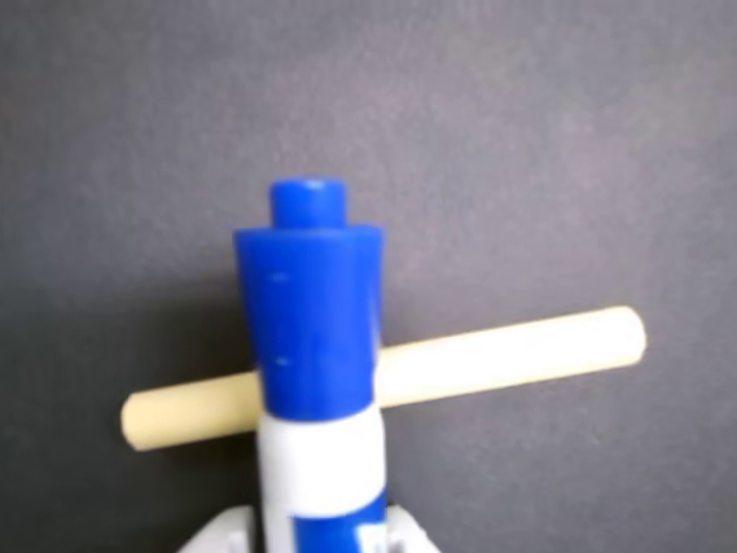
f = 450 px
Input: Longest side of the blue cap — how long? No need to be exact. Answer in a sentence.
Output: Lengthwise, the blue cap comes in at around 27mm.
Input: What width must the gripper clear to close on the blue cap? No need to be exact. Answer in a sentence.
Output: The physical width of the blue cap comes out to 15mm.
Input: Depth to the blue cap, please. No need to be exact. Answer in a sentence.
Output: The camera is separated from the blue cap by 47mm.
